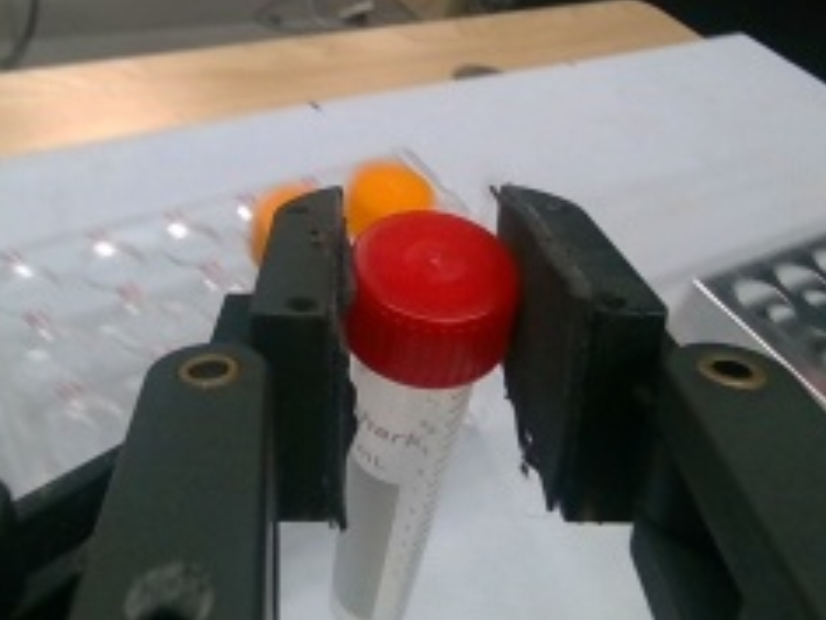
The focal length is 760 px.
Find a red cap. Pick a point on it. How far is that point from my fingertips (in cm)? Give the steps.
Where the fingertips would meet: pixel (407, 292), depth ≈ 11.4 cm
Red cap: pixel (432, 306), depth ≈ 9.0 cm
Forward = object depth - fingertip depth = 9.0 - 11.4 = -2.4 cm
Right of the fingertips ≈ 0.1 cm
Down from the fingertips ≈ 0.0 cm
Straight-line distance = sqrt(forward^2 + right^2 + down^2) = sqrt((-2.4)^2 + 0.1^2 + 0.0^2) = 2.4 cm
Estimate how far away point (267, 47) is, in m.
0.497
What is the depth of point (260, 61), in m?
0.483
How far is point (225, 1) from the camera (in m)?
1.995
